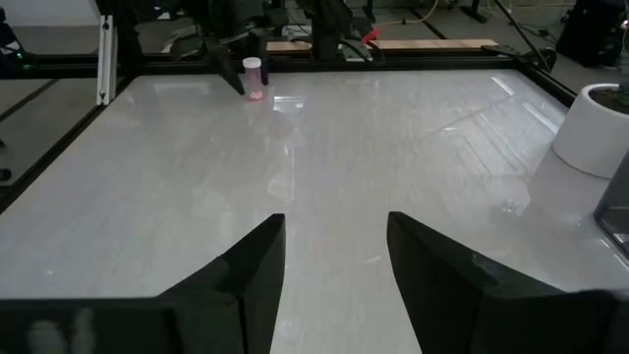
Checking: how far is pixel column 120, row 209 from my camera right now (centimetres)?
32.5 centimetres, roughly.

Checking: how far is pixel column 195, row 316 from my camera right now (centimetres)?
4.1 centimetres, roughly.

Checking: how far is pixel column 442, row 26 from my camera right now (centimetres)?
338.9 centimetres, roughly.

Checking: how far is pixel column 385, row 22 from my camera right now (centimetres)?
340.0 centimetres, roughly.

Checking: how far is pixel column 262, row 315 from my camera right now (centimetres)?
7.5 centimetres, roughly.

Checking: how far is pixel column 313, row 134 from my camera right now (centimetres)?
43.2 centimetres, roughly.

